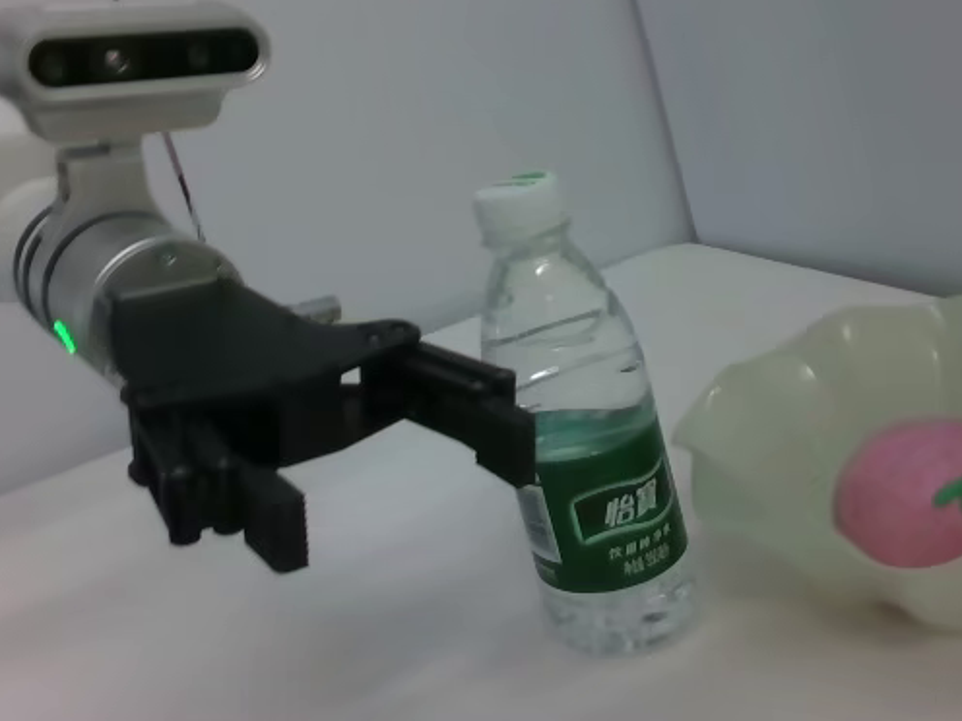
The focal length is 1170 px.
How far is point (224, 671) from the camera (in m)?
0.501
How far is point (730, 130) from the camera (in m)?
0.851
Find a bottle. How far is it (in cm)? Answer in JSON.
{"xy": [604, 526], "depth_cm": 41.7}
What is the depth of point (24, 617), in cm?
60.4
